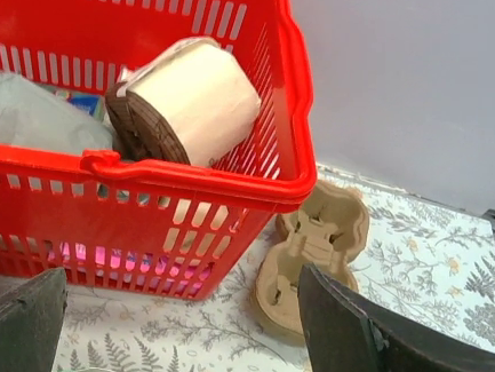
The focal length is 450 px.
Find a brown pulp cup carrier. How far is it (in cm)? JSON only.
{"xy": [338, 236], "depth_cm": 54.8}
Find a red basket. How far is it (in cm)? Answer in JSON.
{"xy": [52, 13], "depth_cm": 51.8}
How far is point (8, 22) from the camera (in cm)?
52.8
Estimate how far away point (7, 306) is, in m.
0.107
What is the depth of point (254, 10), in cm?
49.9
